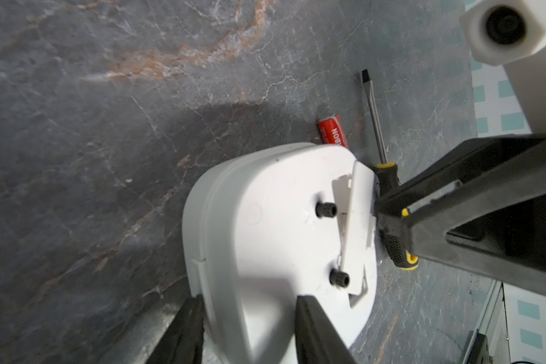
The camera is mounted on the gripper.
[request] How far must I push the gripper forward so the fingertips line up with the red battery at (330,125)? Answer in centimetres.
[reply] 10.0 cm ahead.
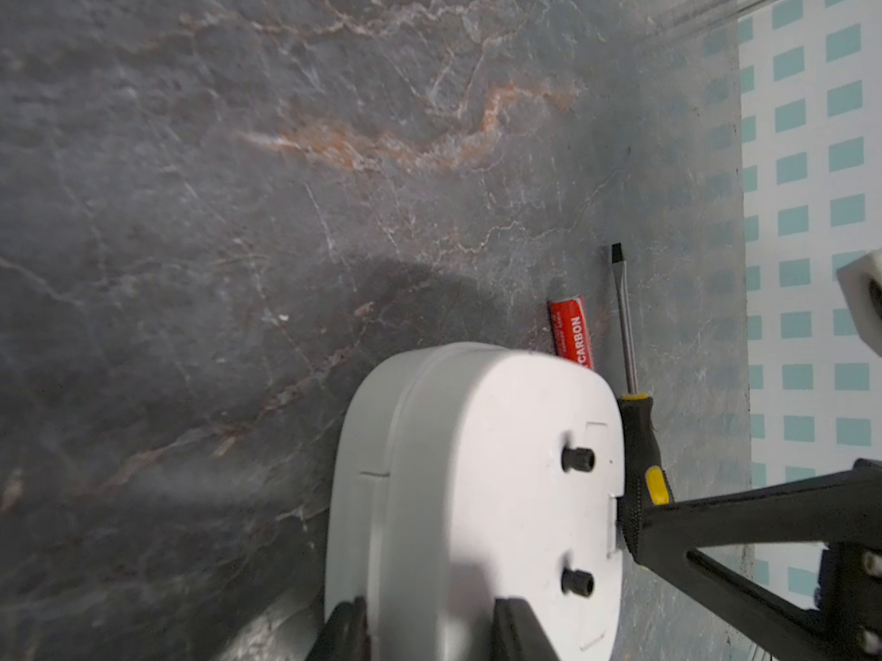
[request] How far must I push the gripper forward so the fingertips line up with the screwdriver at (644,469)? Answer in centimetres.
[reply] 12.3 cm ahead.
